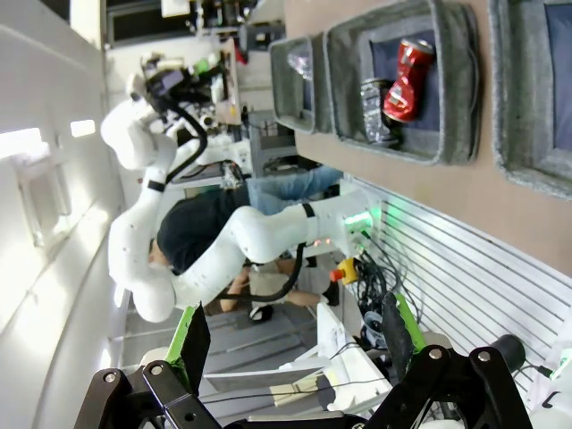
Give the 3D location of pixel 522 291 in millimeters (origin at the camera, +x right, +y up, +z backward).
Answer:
(431, -125, -471)

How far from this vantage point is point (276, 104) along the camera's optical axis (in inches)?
35.20

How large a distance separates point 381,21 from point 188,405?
55.7cm

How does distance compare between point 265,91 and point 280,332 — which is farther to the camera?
point 280,332

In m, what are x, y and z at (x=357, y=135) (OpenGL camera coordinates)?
(0.140, 0.167, -0.600)

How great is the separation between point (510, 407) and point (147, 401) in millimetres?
110

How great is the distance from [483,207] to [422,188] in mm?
133

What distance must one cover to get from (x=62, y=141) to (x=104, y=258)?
1583 mm

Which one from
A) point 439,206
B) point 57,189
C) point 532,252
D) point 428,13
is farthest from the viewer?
point 57,189

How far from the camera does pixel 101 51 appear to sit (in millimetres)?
4458

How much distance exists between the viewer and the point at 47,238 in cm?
230.1

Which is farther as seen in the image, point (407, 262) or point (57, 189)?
point (57, 189)

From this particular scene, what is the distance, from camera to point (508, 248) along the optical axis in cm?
49.2

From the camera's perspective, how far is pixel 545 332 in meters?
0.42

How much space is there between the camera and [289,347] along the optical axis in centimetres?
417.3

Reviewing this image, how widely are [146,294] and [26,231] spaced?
2.04m

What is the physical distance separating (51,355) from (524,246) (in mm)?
2822

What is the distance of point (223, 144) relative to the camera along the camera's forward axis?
8.602 feet

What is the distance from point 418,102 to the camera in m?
0.44

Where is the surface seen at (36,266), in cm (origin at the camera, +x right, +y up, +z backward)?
(-195.6, -34.7, -204.5)

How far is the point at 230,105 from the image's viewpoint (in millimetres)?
2231

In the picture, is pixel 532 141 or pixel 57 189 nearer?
pixel 532 141

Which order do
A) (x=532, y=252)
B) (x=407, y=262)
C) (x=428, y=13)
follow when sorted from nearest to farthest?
(x=532, y=252) < (x=428, y=13) < (x=407, y=262)
